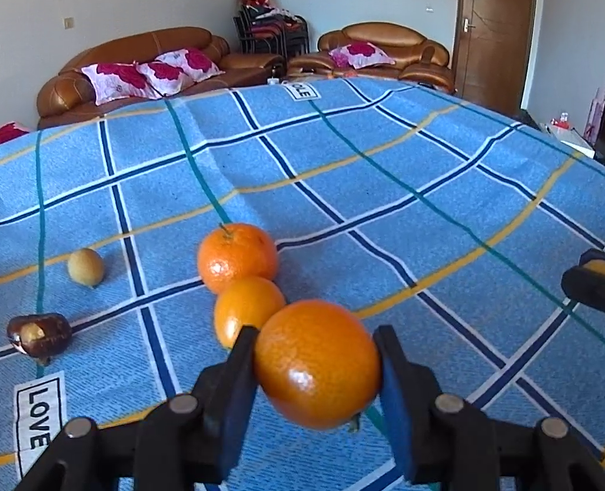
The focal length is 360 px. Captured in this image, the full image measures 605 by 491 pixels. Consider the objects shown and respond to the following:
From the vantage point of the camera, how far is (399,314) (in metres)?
0.201

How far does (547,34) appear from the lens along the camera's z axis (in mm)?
2652

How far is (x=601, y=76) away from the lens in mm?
1763

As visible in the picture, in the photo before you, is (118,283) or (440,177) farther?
(440,177)

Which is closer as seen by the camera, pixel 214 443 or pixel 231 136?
pixel 214 443

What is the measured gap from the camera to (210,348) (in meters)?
0.182

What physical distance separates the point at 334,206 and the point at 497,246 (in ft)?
0.444

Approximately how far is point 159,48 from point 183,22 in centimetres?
72.9

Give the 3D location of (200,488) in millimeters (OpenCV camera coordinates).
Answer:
(-44, 101, 121)

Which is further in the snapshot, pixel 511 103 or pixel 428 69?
pixel 511 103

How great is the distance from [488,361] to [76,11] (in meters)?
3.154

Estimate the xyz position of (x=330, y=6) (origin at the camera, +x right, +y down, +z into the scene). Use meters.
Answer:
(0.295, -2.753, 3.472)

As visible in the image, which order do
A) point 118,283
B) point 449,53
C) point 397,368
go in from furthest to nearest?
point 449,53, point 118,283, point 397,368

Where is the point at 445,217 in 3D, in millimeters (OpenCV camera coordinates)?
(117, -23, 278)

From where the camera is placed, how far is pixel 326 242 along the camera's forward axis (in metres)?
0.255

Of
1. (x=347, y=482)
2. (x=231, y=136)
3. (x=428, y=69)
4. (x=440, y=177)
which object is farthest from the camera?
(x=428, y=69)

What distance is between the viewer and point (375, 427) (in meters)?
0.145

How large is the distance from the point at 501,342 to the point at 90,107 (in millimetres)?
2406

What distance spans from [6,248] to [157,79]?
237.9 cm

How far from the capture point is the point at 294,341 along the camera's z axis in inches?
3.83

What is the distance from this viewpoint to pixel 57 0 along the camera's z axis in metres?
1.726

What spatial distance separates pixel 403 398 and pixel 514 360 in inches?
5.09

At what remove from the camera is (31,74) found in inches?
71.01
